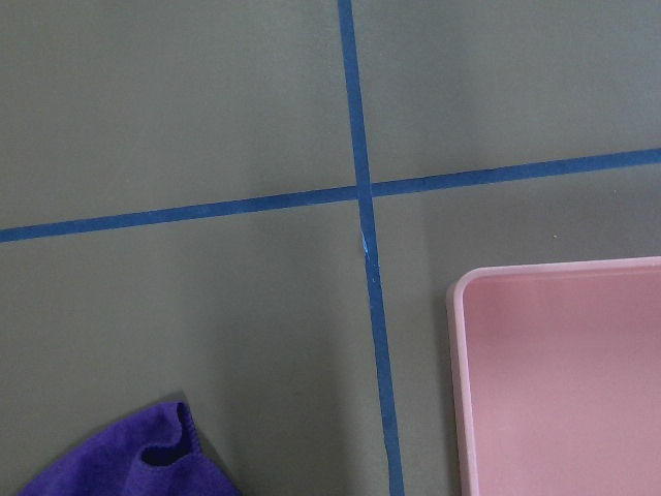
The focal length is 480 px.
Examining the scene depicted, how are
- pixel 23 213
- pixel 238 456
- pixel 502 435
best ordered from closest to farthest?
pixel 502 435 → pixel 238 456 → pixel 23 213

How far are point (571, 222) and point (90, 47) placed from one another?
1.250 feet

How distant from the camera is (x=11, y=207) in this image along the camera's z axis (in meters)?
0.373

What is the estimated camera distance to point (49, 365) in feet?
1.203

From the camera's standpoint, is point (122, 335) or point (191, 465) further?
point (122, 335)

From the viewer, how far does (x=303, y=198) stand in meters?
0.349

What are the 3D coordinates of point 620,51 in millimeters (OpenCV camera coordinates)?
(200, -135, 329)

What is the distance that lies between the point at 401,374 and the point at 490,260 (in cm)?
10.1

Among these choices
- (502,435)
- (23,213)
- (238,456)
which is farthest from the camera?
(23,213)

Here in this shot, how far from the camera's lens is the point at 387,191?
34.3cm

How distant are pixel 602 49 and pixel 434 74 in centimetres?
11.6

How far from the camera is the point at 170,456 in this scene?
0.334m

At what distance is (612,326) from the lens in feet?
1.033

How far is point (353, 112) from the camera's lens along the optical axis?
0.347 metres

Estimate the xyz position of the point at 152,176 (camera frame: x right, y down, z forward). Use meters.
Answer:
(-0.136, -0.053, 0.362)

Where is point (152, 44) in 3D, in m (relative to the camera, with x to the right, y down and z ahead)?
(-0.137, -0.154, 0.365)

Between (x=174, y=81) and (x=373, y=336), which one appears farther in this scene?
(x=174, y=81)

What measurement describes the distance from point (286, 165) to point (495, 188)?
0.492 ft

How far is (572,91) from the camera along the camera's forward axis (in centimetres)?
33.2

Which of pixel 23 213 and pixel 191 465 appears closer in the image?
pixel 191 465

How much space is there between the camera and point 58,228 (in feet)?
1.209

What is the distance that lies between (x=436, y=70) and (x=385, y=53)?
0.039 meters

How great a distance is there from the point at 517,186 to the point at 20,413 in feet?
1.348
